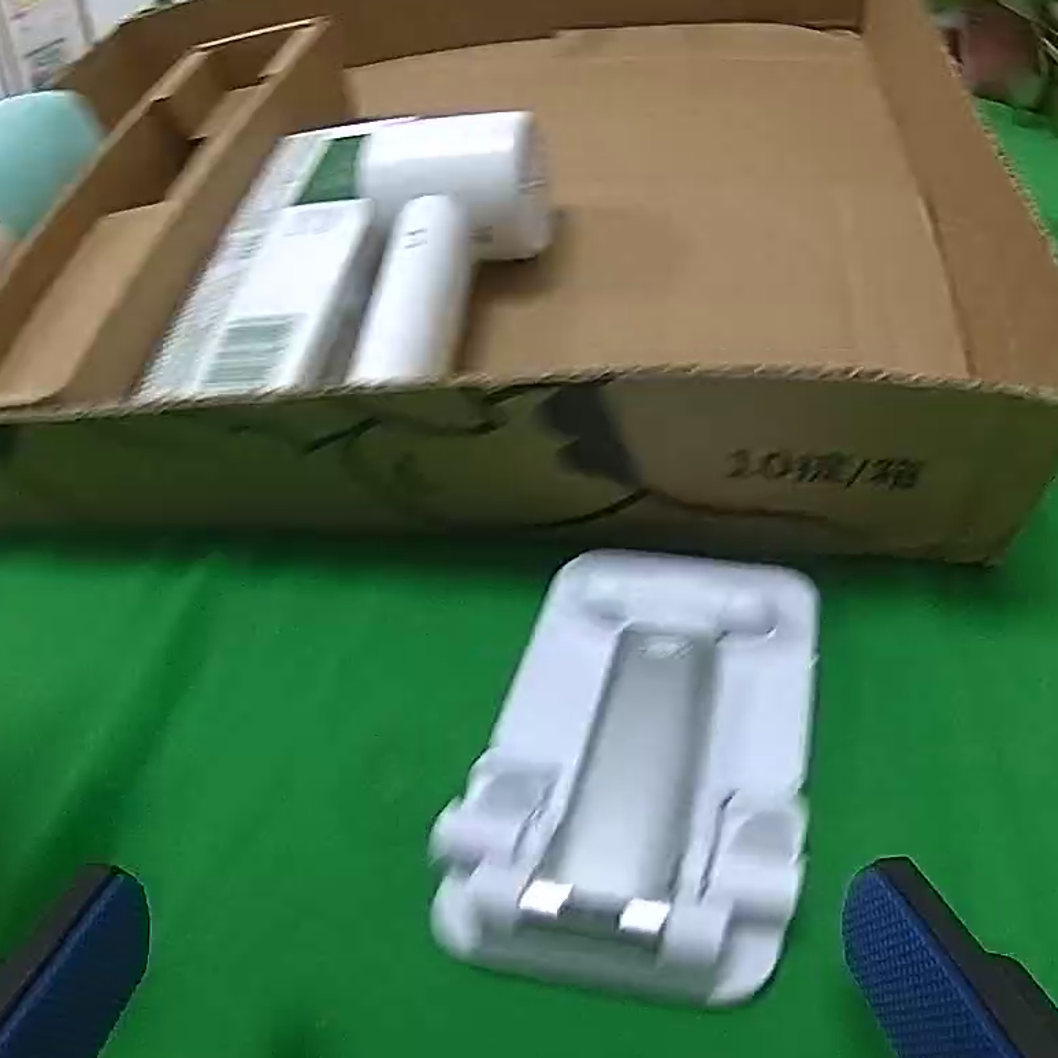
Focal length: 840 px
* **the white phone stand breadth:** 6.6 cm
